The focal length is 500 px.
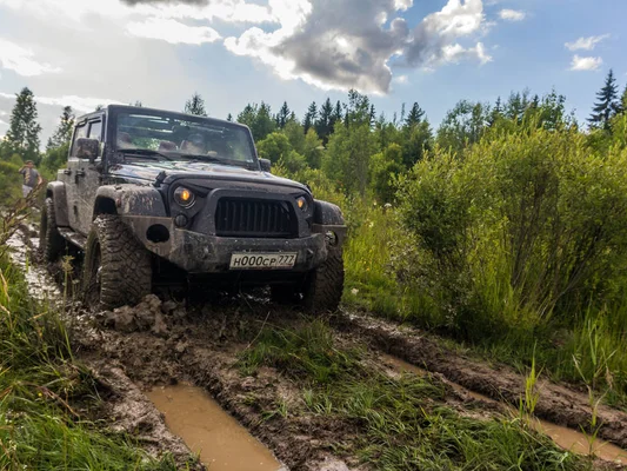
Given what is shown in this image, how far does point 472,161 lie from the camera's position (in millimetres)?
4226

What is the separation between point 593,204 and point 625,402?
151 centimetres

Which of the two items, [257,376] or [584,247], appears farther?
[584,247]

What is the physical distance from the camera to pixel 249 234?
3808 mm

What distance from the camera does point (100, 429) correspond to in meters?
2.10

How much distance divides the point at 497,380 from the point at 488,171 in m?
1.75

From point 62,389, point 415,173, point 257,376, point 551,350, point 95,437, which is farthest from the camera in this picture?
point 415,173

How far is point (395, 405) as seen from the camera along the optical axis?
2.49m

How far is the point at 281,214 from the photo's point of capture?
3981 mm

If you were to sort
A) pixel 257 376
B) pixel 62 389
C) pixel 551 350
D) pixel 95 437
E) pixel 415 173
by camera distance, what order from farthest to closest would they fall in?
pixel 415 173, pixel 551 350, pixel 257 376, pixel 62 389, pixel 95 437

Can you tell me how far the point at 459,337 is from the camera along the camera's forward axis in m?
4.09

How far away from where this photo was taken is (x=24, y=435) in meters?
1.83

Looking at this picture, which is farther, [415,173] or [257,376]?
[415,173]

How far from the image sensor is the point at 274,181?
4009 mm

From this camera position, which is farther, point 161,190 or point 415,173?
point 415,173

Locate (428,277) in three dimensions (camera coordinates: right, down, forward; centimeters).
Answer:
(98, 36, 430)

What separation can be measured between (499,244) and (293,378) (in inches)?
95.5

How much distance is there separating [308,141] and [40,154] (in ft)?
114

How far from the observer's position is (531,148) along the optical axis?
13.2 ft

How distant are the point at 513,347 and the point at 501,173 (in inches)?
55.0

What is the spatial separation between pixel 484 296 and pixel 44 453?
10.7 ft

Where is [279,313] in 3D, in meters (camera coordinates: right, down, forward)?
(-0.29, 0.66, 4.24)

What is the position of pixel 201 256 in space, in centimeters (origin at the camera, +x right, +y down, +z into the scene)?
(-78, 14, 354)
